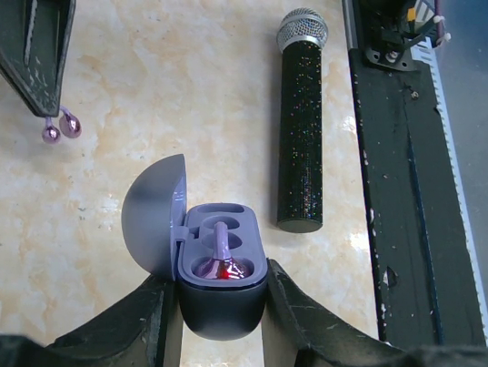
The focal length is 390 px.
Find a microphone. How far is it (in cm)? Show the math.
Position in the image: (301, 38)
Endpoints: (280, 120), (321, 120)
Span in pixels = 321 − 280 = 41 px
Real span ≈ 3.7 cm
Distance from the camera = focal length × real span ÷ span in pixels = 390 × 3.7 ÷ 41 = 35.2 cm
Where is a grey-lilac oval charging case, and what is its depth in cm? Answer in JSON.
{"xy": [167, 234], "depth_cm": 10.9}
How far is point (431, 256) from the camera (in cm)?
39.3
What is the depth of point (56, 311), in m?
0.276
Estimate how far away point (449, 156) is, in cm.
44.8
